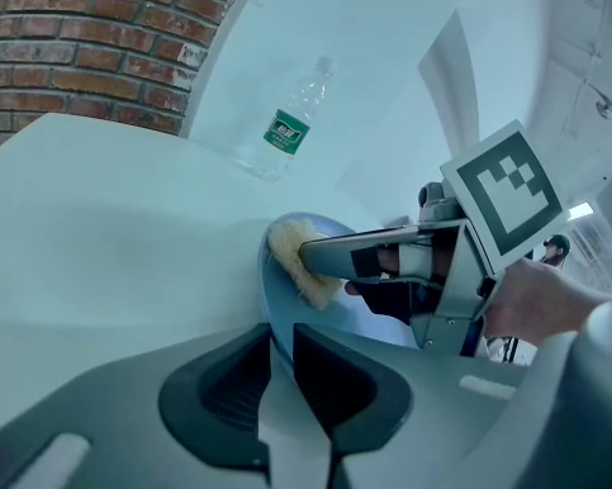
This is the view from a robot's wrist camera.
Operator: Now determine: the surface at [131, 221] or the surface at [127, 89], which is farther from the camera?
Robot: Of the surface at [131, 221] and the surface at [127, 89], the more distant from the viewpoint is the surface at [127, 89].
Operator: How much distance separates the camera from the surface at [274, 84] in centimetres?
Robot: The surface at [274, 84] sits 27.2cm from the camera.
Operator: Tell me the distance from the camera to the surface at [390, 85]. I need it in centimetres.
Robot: The surface at [390, 85] lies at roughly 37.1cm from the camera.
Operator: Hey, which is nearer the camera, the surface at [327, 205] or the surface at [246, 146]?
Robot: Of the surface at [327, 205] and the surface at [246, 146], the shallower in depth is the surface at [246, 146].
